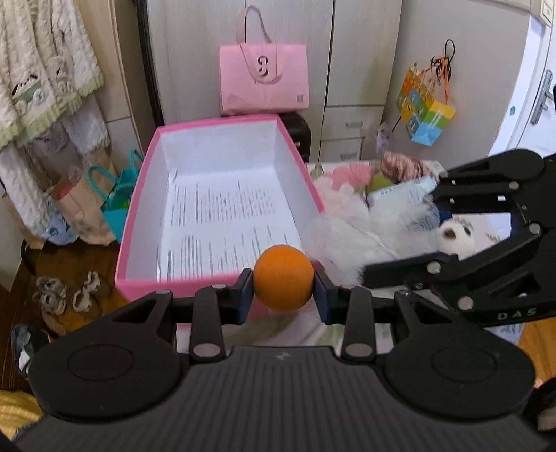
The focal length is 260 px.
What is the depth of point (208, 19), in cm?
68.5
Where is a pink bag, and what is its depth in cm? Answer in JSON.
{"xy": [261, 77], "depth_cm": 80.0}
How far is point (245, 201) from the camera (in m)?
0.407
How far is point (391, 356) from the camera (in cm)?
5.4
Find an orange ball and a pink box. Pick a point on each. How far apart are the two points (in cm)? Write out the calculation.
Orange ball: at (282, 272), depth ~ 13.0 cm
Pink box: at (225, 188), depth ~ 42.5 cm
Difference in the image plane ~ 12.0 cm
Depth difference = 42.5 - 13.0 = 29.5 cm
Straight-line distance = sqrt(difference in the image plane**2 + depth difference**2) = sqrt(12.0**2 + 29.5**2) = 31.8 cm
